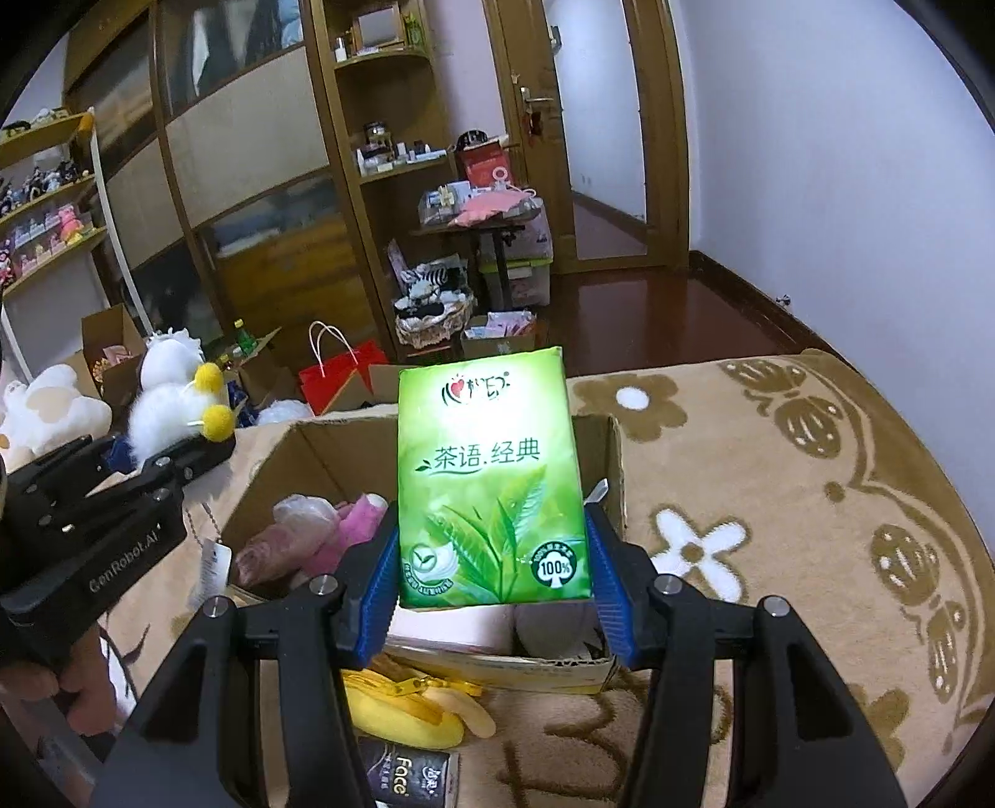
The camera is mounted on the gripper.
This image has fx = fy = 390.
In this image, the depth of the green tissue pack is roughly ten centimetres.
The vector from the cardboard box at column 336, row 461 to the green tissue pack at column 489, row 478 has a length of twenty-four centimetres.
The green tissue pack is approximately five centimetres in width.
